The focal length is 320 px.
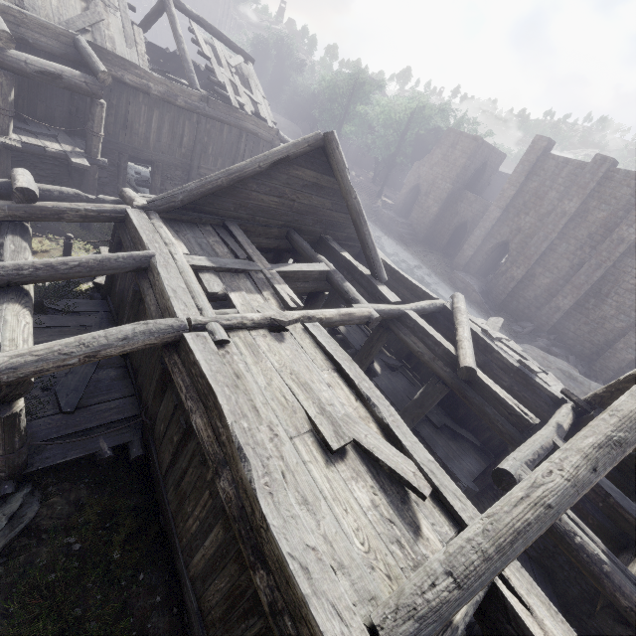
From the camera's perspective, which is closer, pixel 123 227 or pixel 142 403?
pixel 142 403

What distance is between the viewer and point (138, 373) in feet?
22.8

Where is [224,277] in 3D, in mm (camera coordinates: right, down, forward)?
(-2121, -909, 7184)

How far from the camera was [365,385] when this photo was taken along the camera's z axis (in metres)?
5.82

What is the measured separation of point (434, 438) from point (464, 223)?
32114 millimetres

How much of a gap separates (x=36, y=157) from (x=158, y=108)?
16.5 ft

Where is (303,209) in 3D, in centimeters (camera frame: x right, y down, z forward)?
(-49, -367, 1073)

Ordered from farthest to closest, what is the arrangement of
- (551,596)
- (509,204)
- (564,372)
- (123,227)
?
(509,204)
(564,372)
(551,596)
(123,227)

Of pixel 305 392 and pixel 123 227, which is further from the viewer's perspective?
pixel 123 227

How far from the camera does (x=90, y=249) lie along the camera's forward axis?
11.4 meters

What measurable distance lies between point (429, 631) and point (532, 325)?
29.0 metres

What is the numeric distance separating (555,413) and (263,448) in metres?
8.17

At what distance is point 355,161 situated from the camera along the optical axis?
2395 inches

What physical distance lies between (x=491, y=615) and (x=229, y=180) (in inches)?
384

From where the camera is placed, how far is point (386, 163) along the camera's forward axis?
40.2 meters

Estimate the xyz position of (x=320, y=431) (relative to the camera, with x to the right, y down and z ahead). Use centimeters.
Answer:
(4, 165, 461)

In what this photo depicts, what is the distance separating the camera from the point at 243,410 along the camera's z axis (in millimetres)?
4359

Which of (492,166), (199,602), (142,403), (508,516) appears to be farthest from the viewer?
(492,166)

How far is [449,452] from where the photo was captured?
9.88 meters

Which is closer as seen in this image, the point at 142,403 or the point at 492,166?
the point at 142,403

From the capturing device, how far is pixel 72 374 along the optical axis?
274 inches

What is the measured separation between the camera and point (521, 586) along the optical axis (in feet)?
13.0

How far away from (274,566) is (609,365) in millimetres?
28887
